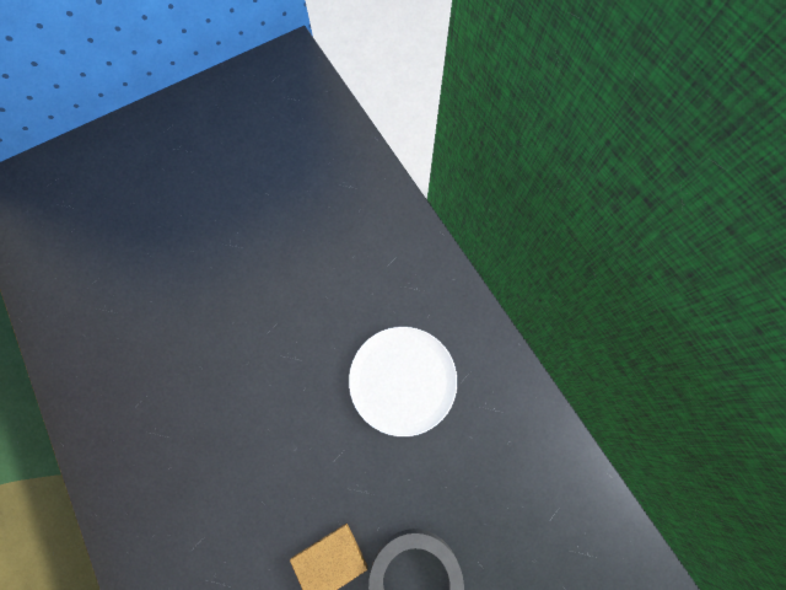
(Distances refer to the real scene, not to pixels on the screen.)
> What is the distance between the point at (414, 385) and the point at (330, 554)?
8.6 inches
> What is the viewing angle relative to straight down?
17 degrees
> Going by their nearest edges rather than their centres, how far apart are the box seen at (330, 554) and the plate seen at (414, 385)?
4.4 inches
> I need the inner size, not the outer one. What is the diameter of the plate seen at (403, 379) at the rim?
5.5 inches
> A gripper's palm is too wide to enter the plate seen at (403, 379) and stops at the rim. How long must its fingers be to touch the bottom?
0.3 inches
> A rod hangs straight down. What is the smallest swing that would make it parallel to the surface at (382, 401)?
90 degrees
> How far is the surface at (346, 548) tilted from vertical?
89 degrees
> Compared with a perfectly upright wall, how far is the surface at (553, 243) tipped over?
0 degrees
